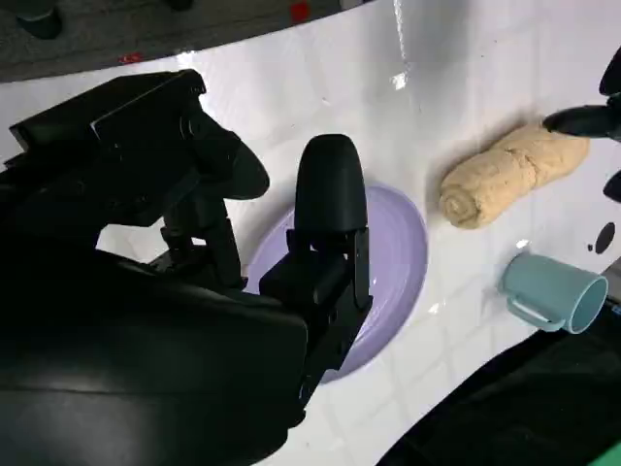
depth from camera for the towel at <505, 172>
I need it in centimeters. Roughly 35.7 centimeters.
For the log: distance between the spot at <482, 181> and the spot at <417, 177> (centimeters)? Roughly 5.9 centimeters in a straight line.
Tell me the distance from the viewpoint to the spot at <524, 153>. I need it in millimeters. I'd estimate 370 millimeters.
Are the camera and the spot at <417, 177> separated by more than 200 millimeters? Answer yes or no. yes
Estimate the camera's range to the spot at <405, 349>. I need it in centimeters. 46.0 centimeters, roughly.
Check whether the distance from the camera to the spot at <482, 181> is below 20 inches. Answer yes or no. yes
